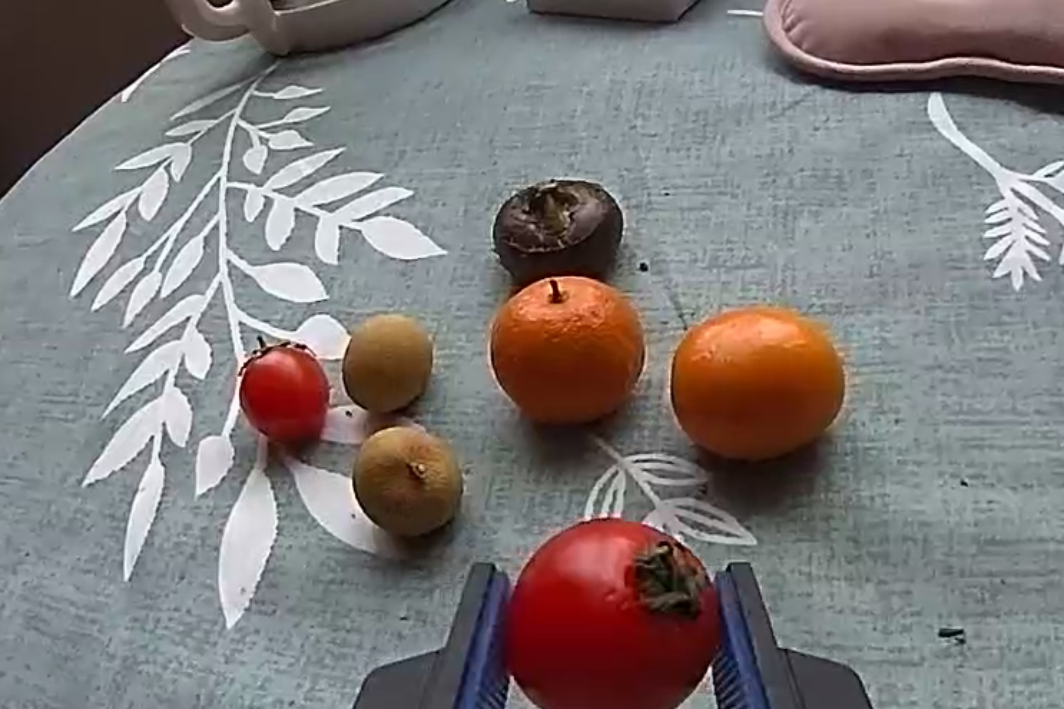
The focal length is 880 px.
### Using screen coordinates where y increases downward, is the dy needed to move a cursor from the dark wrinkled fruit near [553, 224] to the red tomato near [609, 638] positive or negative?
positive

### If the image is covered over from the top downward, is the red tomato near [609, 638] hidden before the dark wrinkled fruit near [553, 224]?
no

